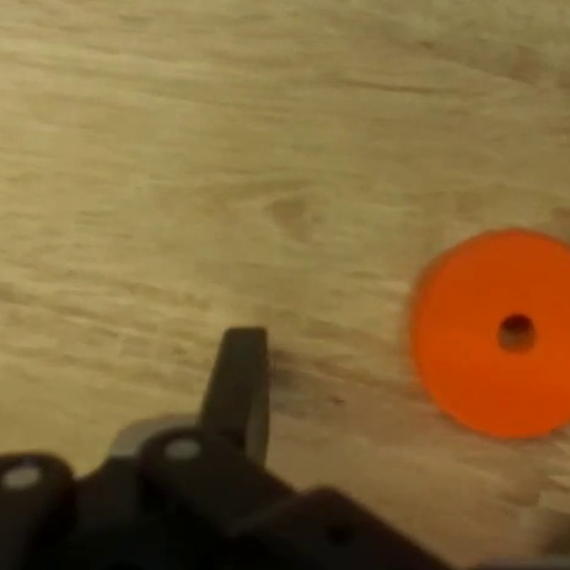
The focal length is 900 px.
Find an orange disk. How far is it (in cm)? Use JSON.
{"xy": [515, 311], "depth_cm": 16.0}
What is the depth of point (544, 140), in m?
0.165
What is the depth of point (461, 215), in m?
0.166
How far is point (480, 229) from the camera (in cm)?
16.7
